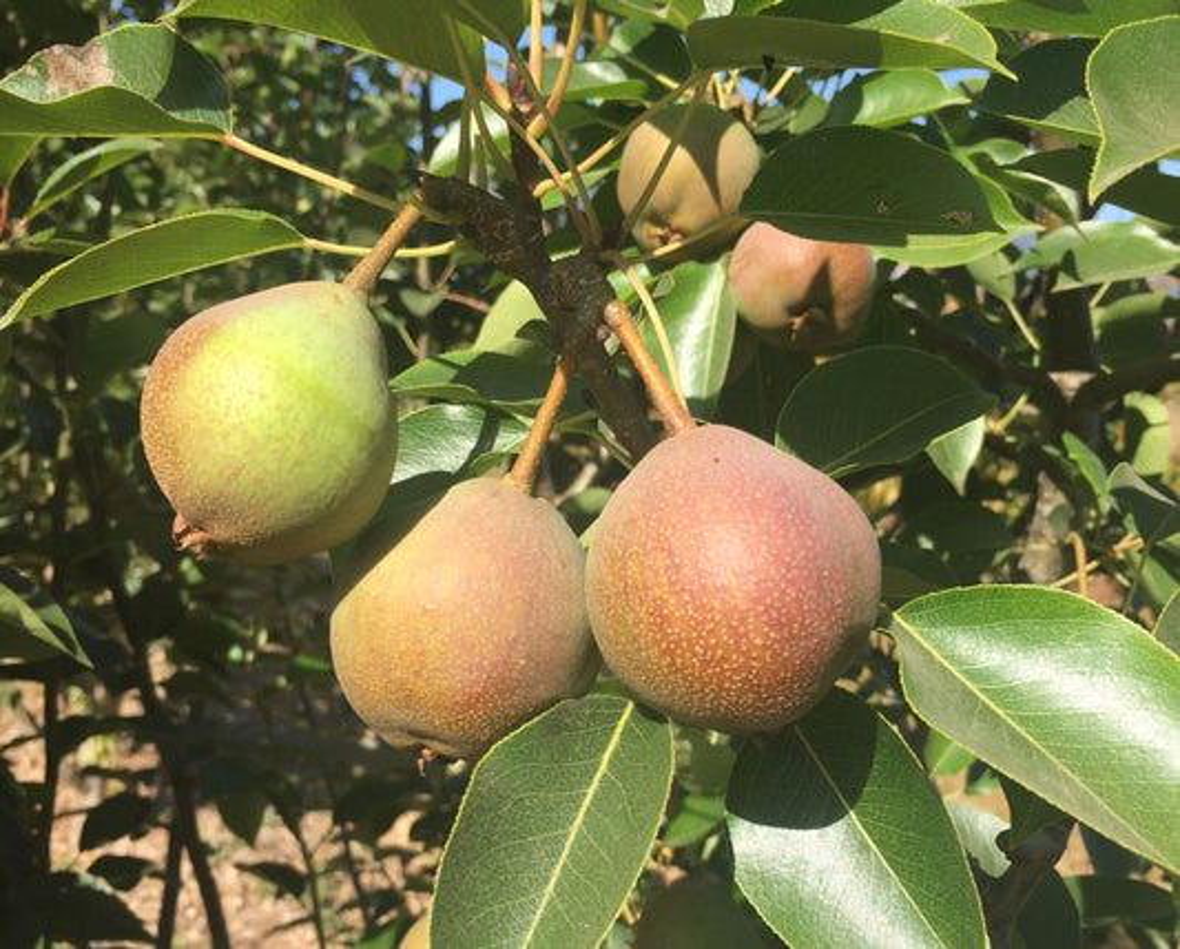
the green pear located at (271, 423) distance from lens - 0.42 m
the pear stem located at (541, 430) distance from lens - 0.47 m
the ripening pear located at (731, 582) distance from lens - 0.41 m
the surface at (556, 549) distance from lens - 0.45 m
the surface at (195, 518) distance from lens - 0.43 m
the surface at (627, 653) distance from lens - 0.43 m
